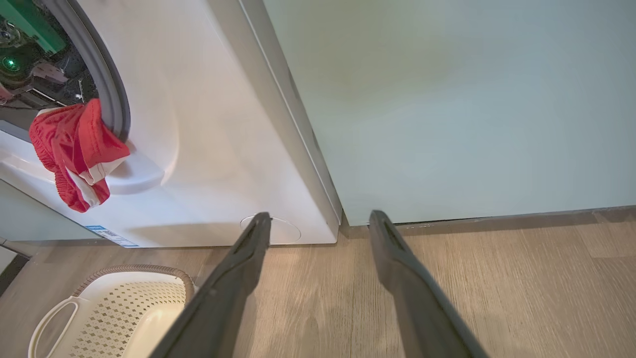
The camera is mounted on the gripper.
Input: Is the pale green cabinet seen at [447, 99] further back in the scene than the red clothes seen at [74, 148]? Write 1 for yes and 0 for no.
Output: 0
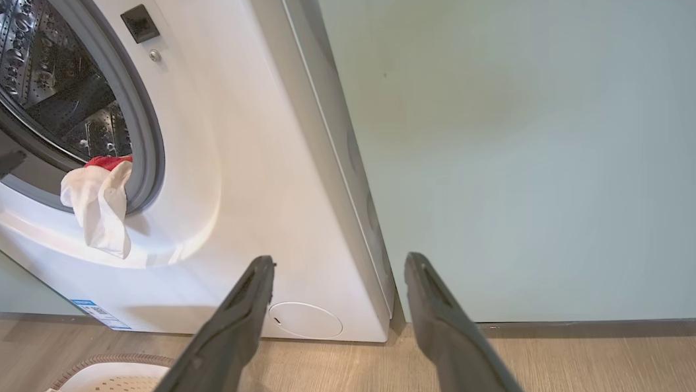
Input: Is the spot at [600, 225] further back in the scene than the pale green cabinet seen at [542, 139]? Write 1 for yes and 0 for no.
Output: 1
